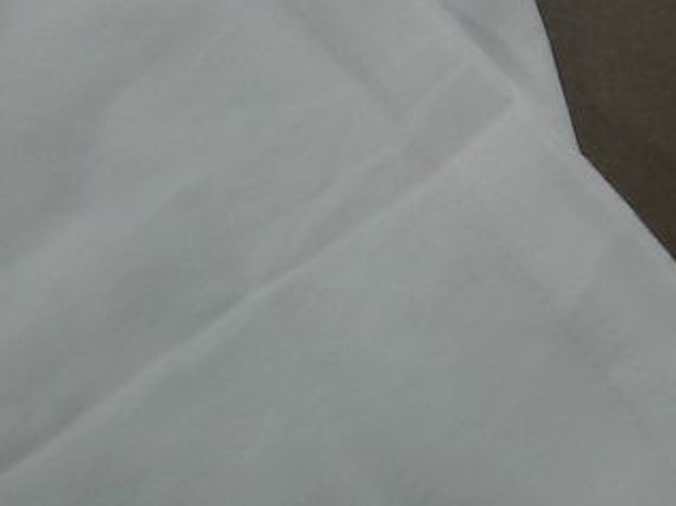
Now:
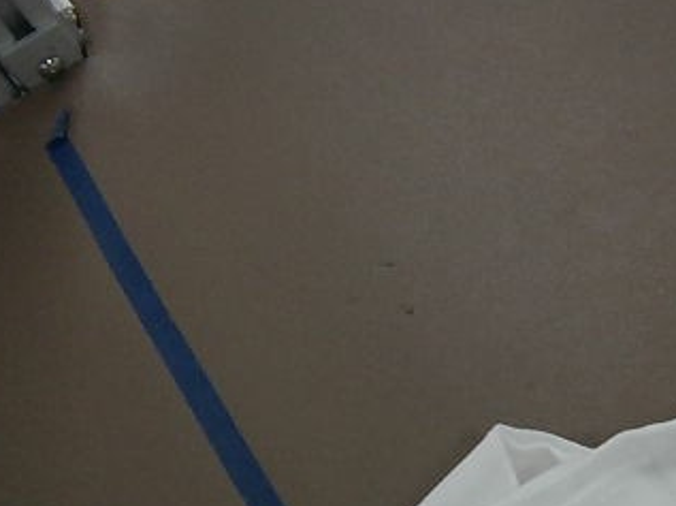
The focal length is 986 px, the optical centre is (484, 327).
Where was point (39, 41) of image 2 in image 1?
out of view
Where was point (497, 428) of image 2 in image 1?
out of view
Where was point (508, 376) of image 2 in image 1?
out of view
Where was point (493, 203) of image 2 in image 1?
out of view
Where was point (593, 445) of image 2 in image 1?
out of view
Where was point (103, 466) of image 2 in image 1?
out of view
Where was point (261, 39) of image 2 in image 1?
out of view
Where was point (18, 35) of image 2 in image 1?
out of view
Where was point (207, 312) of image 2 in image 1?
out of view
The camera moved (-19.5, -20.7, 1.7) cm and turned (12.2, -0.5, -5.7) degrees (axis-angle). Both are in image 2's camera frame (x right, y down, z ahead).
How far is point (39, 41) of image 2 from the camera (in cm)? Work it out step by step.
Match in image 1: out of view, so can't triangulate
Depth ≈ 39.0 cm
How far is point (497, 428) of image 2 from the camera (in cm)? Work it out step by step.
Match in image 1: out of view, so can't triangulate
Depth ≈ 30.8 cm
